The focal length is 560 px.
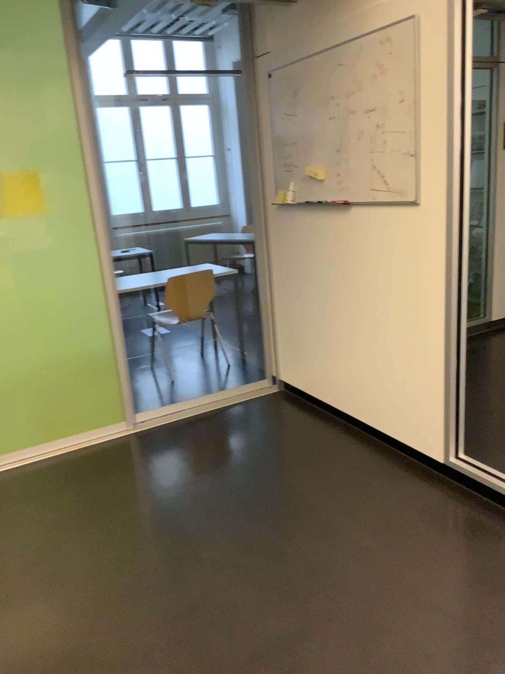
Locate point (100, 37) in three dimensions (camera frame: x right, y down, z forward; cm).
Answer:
(-83, -161, 310)

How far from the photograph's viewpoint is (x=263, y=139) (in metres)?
3.54

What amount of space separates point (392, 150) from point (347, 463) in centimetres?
155

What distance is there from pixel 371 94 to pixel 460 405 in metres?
1.49

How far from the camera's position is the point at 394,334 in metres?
2.79

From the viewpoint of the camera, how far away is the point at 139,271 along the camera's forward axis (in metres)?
4.79

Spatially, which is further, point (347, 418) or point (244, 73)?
point (244, 73)

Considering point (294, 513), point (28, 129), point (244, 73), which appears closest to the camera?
point (294, 513)

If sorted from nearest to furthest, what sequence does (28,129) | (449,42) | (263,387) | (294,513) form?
1. (449,42)
2. (294,513)
3. (28,129)
4. (263,387)

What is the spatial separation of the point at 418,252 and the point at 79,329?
6.37 ft

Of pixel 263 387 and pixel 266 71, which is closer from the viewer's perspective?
pixel 266 71

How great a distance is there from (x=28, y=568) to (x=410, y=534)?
1.56m

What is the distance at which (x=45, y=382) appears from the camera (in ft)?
10.6

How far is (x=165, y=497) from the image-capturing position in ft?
8.92

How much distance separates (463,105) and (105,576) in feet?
7.72

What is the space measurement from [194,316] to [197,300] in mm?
144

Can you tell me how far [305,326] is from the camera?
3.55 meters

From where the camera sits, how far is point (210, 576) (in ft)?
7.07

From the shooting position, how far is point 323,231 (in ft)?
10.4

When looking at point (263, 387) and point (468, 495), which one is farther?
point (263, 387)

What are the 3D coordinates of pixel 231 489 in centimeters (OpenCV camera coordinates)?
(-10, 78, 274)

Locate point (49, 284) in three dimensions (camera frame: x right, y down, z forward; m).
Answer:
(-1.13, -0.25, 3.15)

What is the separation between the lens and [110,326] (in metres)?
3.37
